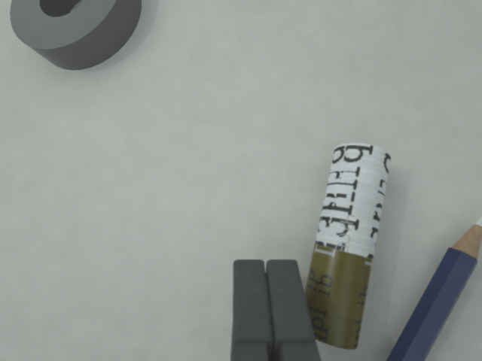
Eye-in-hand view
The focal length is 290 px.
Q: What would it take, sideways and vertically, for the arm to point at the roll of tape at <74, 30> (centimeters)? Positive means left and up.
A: 9.3, 7.2
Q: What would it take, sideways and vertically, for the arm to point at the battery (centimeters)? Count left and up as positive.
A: -2.8, 1.4
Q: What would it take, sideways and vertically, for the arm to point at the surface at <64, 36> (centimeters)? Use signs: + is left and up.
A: 9.9, 6.9
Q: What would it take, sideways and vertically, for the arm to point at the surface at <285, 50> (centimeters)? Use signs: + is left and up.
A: -1.5, 6.4
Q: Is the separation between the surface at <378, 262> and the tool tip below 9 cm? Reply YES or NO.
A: YES
